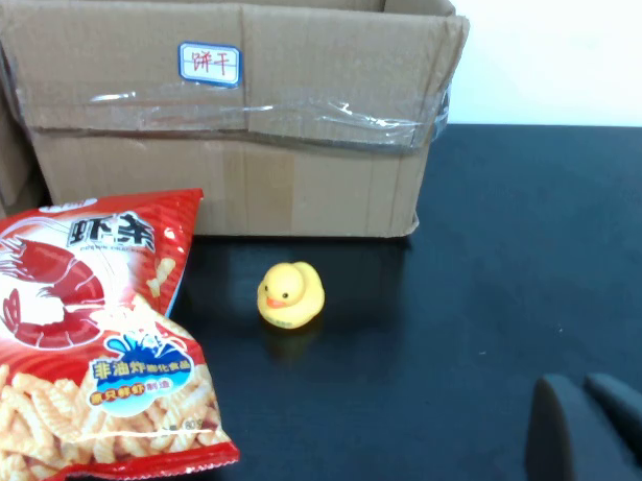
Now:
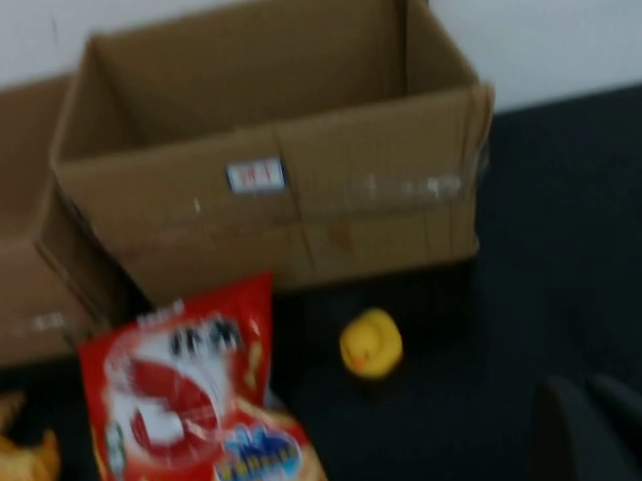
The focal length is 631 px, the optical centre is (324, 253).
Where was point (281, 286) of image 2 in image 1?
[204, 222]
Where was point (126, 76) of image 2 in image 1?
out of view
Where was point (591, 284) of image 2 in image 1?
[520, 278]
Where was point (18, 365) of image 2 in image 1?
out of view
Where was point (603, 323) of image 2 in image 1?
[528, 313]
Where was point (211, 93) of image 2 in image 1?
hidden
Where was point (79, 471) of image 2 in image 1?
out of view
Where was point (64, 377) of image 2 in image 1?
out of view
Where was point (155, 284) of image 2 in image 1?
[65, 184]
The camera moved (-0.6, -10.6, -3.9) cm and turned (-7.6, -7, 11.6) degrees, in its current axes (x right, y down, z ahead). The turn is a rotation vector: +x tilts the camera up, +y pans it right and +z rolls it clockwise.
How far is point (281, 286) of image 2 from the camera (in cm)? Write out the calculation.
Match in image 1: (204, 222)
Lens distortion: small
Without the rotation = (204, 222) rotated by (7.6, 7, -11.6) degrees = (269, 156)
Parallax in y = 156 - 286 = -130 px
Pixels from centre = 156 - 253 = -97 px
Depth = (focal length · move down - pixels from centre · move ahead) / parallax = (631 · (-10.6) - (-97) · (-3.9)) / (-130) = (-6688.6 - 378.3) / (-130) = -7066.9 / (-130) = 54.4 cm
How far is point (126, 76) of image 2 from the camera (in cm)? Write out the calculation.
Match in image 1: out of view, so can't triangulate
Depth ≈ 55.4 cm
